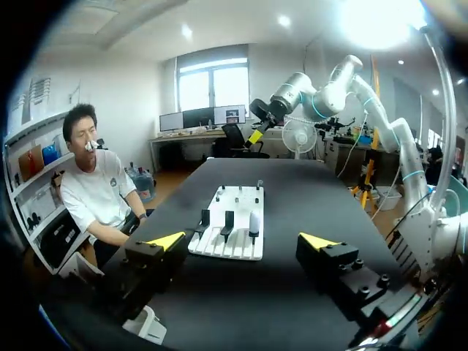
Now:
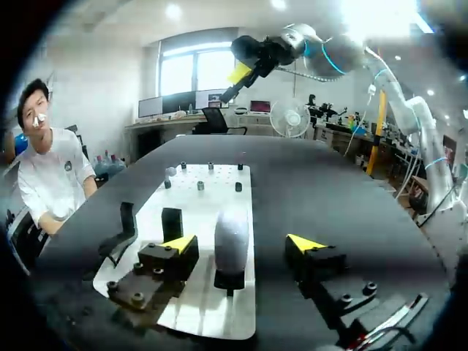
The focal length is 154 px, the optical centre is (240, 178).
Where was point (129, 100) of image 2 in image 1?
[149, 114]
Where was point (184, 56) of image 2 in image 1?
[200, 73]
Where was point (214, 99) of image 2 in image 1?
[231, 115]
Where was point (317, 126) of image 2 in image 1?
[326, 140]
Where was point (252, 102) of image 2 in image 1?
hidden
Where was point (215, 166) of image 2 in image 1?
[243, 187]
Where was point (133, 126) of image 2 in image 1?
[156, 140]
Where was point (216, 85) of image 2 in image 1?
[233, 102]
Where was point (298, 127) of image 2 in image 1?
[306, 145]
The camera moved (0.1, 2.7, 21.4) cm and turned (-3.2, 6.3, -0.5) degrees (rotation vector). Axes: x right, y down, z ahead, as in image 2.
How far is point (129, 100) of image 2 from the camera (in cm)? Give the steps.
Match in image 1: (149, 114)
Lens distortion: too large to triangulate
Depth: about 200.7 cm
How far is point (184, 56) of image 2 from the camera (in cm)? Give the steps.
Match in image 1: (200, 73)
Lens distortion: too large to triangulate
Depth: about 219.3 cm
